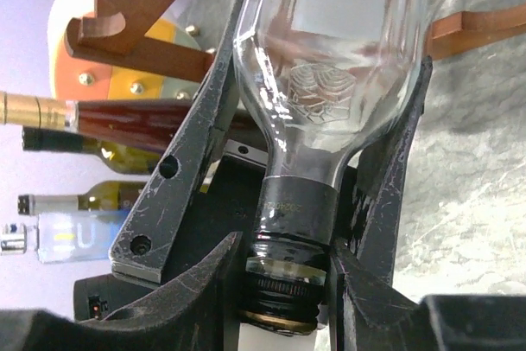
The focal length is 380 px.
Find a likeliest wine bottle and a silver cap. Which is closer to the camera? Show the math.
Likeliest wine bottle: pixel (128, 160), depth ≈ 47.2 cm
Silver cap: pixel (13, 238), depth ≈ 41.0 cm
Compare the depths: 41.0 < 47.2
Closer: silver cap
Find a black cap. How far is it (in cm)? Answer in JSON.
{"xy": [41, 140], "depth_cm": 41.7}
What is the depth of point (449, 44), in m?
0.306
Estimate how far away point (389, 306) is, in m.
0.076
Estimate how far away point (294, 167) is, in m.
0.132
